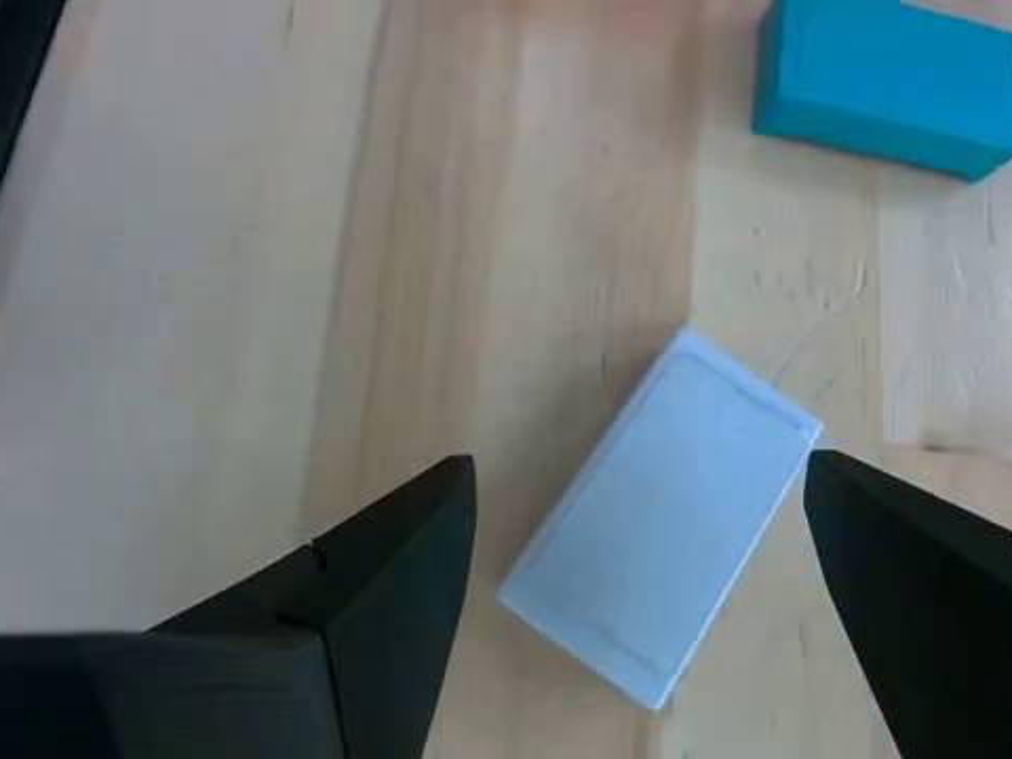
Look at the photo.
Q: Suppose someone at the camera is told the teal block near (884,74) is leftward of the white eraser block near (631,561). Were they told the truth?
A: no
Q: Which is horizontally closer to the image's right edge, the teal block near (884,74) or the white eraser block near (631,561)?
A: the teal block
